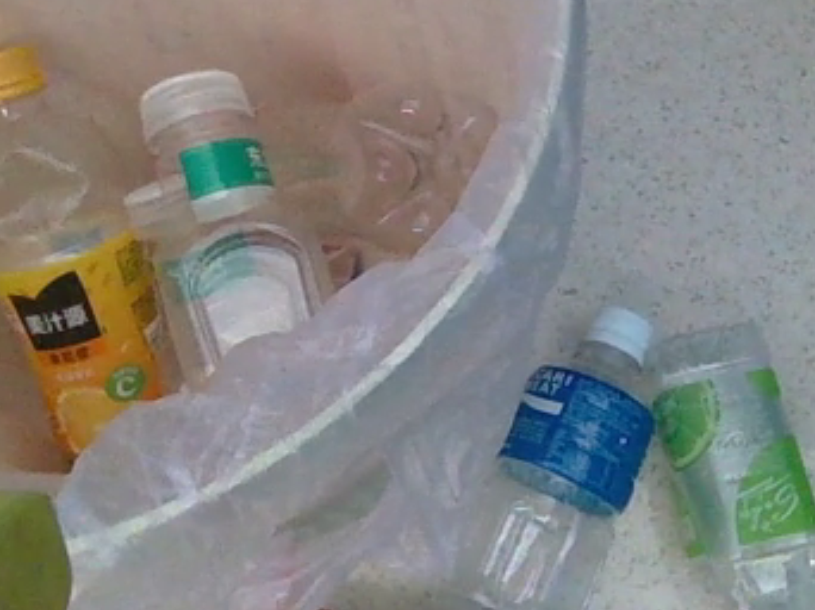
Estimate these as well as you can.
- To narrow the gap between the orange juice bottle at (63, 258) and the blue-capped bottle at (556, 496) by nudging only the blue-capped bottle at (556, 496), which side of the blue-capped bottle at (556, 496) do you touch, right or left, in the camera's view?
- right
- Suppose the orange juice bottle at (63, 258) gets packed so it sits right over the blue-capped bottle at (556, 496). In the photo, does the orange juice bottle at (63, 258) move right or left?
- right
